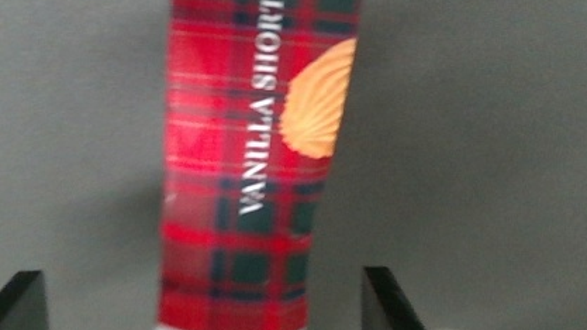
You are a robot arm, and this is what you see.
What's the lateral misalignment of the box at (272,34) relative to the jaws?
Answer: Right: 19 millimeters
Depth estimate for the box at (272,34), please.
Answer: Around 114 millimeters
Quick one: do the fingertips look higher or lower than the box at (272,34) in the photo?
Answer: Lower
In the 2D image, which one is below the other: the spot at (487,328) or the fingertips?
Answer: The spot at (487,328)
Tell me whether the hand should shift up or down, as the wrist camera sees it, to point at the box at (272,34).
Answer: Up
